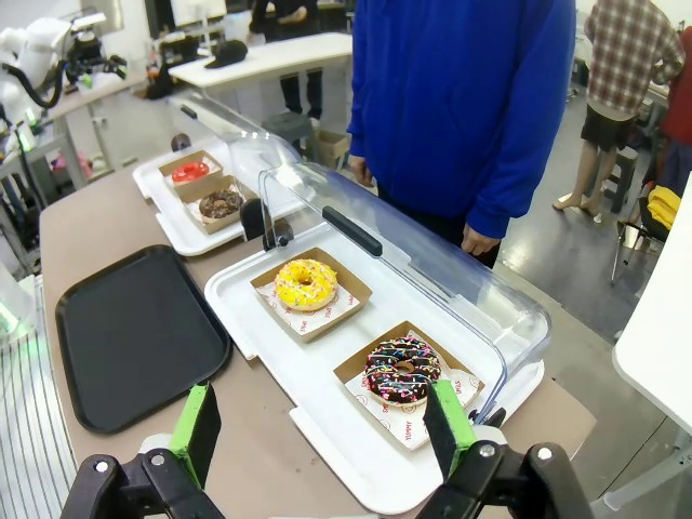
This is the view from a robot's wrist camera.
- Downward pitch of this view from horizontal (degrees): 43 degrees
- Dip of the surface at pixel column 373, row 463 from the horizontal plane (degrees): 1 degree
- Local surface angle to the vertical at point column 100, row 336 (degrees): 89 degrees
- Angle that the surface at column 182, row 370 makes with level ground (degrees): 0 degrees
